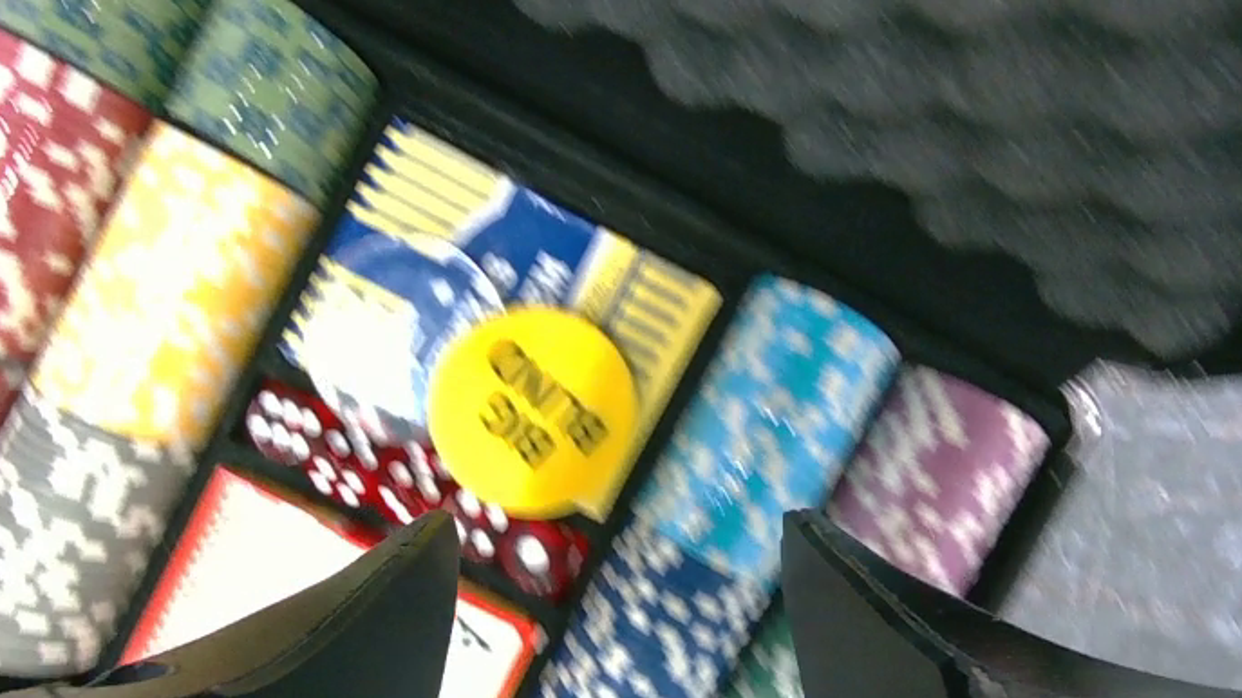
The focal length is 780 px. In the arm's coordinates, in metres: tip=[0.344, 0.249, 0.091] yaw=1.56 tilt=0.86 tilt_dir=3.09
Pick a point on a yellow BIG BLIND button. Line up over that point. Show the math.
Yellow BIG BLIND button: pixel (532, 387)
Where the gripper would land: (613, 499)
Offset right in the image ≈ -0.020 m
Offset up in the image ≈ 0.028 m
Image right, in the arm's axes = (cos(yaw), sin(yaw)) = (cos(1.56), sin(1.56)) = (0.011, 1.000)
Image up, in the arm's axes = (-sin(yaw), cos(yaw)) = (-1.000, 0.011)
Move = offset right * image right + offset up * image up = -0.020 * (0.011, 1.000) + 0.028 * (-1.000, 0.011) = (-0.028, -0.020) m
Goal = tip + move = (0.344, 0.249) + (-0.028, -0.020) = (0.316, 0.229) m
Length of the move = sqrt((-0.028)^2 + (-0.020)^2) = 0.034 m
Lined up before moving (within 0.02 m)? 0.034 >= 0.02, so no
